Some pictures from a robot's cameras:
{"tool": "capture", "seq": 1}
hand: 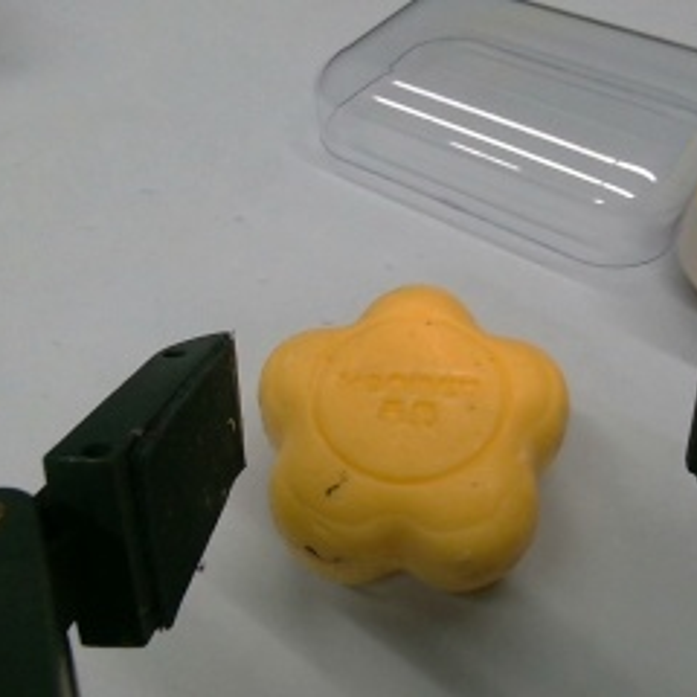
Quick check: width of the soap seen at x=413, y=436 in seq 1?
roughly 5.9 cm

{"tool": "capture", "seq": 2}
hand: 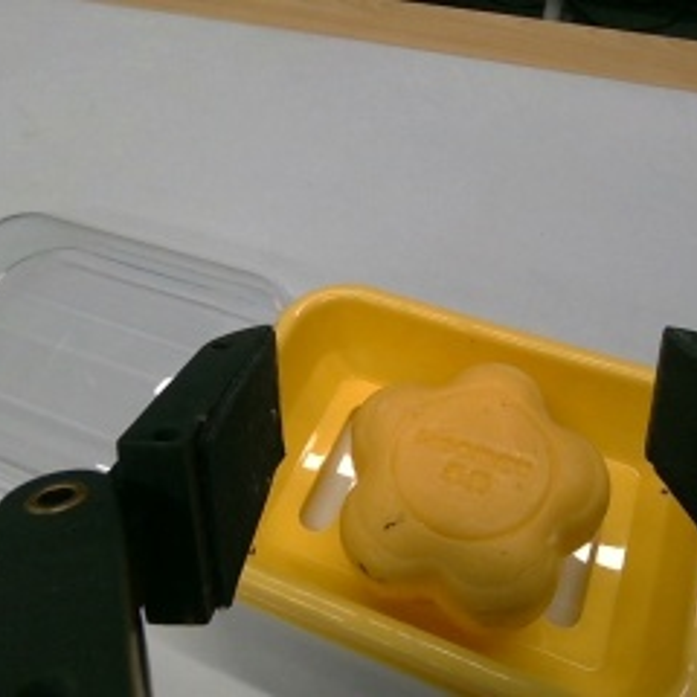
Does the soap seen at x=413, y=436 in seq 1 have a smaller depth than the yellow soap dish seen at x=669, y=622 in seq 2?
yes

